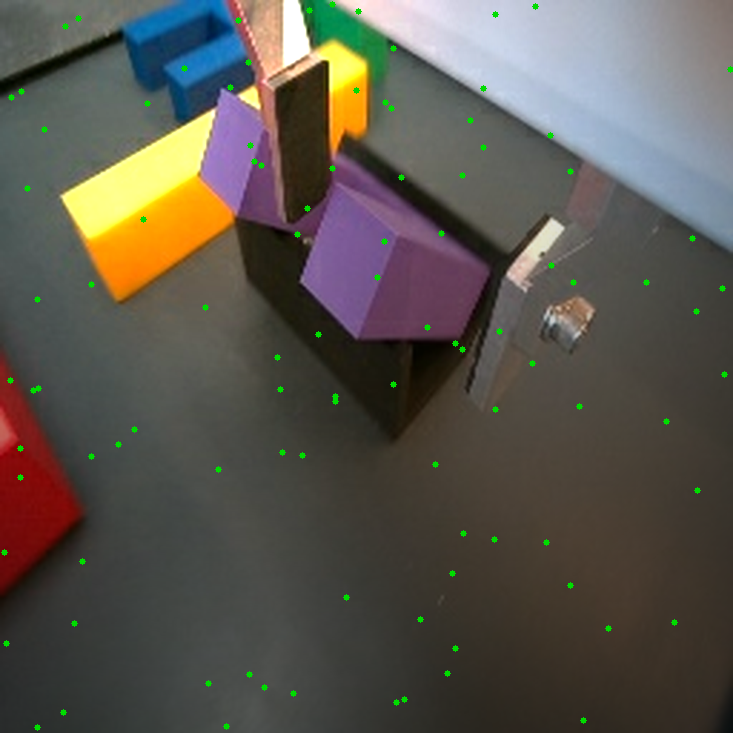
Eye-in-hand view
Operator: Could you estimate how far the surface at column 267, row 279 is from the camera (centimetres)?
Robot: 24.2 cm
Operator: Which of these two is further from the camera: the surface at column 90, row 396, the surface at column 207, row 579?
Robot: the surface at column 90, row 396
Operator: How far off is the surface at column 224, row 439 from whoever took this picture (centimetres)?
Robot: 21.7 cm
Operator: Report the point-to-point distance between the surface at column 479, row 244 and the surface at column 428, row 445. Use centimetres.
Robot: 8.1 cm
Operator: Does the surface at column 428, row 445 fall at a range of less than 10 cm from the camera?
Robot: no
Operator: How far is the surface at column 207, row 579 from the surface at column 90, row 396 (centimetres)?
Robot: 10.2 cm
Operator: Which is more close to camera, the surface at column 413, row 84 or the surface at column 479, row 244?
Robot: the surface at column 479, row 244
